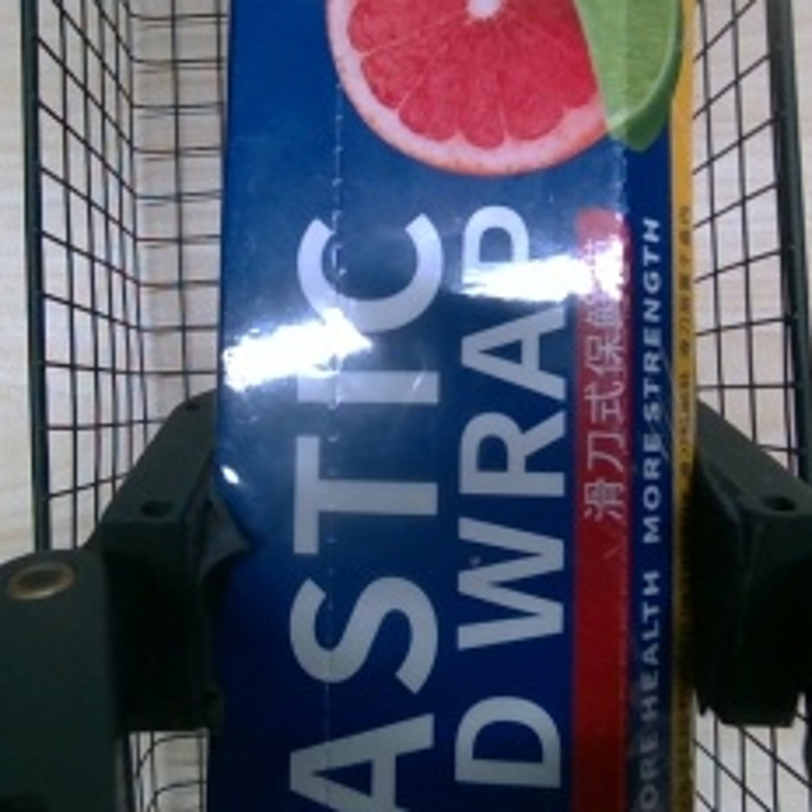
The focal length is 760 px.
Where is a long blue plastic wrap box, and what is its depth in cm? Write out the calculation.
Position in the image: (442, 407)
Opposite edges: (218, 392), (670, 392)
Size in the image = 670 − 218 = 452 px
True size ≈ 4.2 cm
Distance = focal length × true size ÷ size in the image = 760 × 4.2 ÷ 452 = 7.1 cm
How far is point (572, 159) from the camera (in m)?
0.071
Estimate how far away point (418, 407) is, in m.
0.071
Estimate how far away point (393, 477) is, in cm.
7.1
